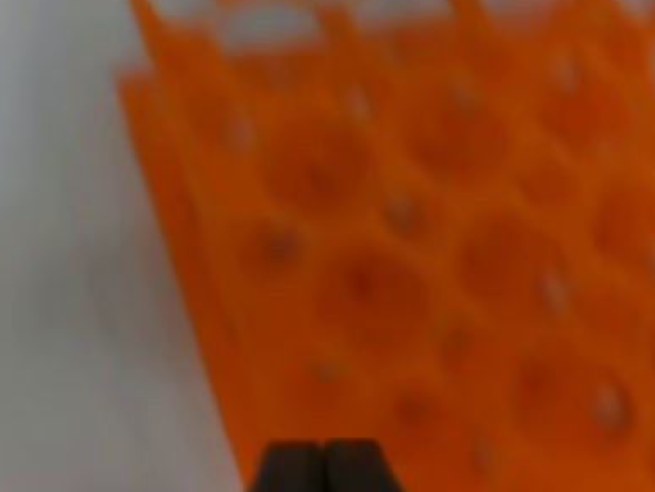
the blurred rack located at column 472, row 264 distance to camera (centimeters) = 24.1
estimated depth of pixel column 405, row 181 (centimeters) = 24.0
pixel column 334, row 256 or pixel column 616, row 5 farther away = pixel column 616, row 5
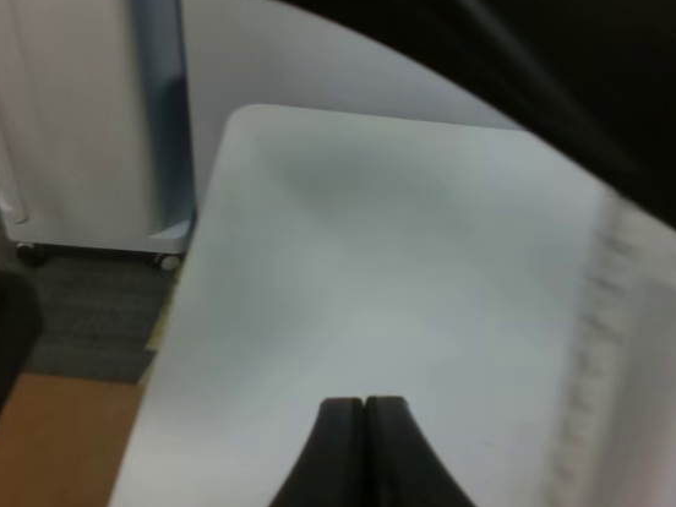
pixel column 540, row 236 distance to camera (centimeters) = 49.5
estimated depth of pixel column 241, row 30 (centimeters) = 63.2
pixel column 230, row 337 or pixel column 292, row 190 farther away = pixel column 292, row 190
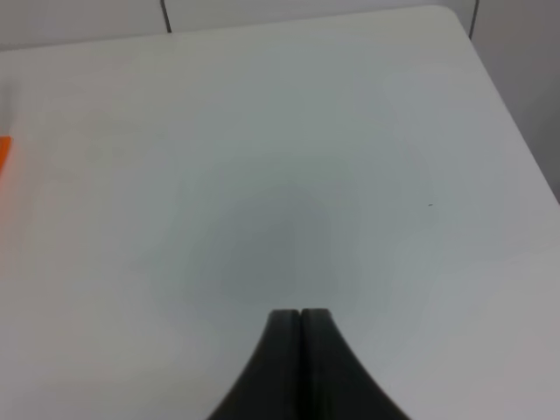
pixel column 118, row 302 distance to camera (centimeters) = 42.3
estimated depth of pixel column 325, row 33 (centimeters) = 66.2
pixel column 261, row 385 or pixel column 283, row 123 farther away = pixel column 283, row 123
